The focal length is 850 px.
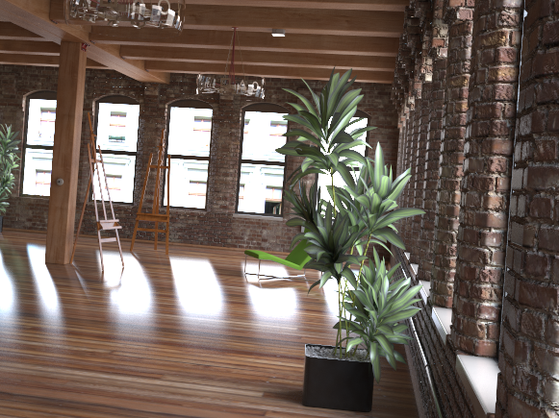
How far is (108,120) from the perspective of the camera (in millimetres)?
16645

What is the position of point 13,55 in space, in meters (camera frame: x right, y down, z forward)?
(-4.68, -2.72, 14.65)

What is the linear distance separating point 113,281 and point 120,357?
4.26 meters

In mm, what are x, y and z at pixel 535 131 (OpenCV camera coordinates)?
(683, -210, 2342)

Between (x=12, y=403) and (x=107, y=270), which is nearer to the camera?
(x=12, y=403)

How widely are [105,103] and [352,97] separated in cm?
1216

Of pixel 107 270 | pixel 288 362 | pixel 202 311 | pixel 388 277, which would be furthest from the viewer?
pixel 107 270

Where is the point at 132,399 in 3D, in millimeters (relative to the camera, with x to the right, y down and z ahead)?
(-882, 1139, 5089)

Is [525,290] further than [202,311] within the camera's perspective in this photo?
No

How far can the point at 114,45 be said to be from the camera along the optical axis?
12.6 metres

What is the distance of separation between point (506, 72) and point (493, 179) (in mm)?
453

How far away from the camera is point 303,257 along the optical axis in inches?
472

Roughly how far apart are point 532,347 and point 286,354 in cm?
462

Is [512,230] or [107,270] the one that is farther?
[107,270]

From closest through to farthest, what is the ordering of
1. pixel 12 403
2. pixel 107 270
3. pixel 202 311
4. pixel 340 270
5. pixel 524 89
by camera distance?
1. pixel 524 89
2. pixel 12 403
3. pixel 340 270
4. pixel 202 311
5. pixel 107 270

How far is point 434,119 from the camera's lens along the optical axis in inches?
263

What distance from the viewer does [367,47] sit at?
11.1m

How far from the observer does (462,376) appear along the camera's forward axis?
346 cm

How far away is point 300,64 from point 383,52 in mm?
1911

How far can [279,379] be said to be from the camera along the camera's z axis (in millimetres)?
5963

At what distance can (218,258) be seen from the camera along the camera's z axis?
46.7ft

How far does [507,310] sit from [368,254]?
531 inches

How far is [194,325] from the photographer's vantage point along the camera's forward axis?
7777mm
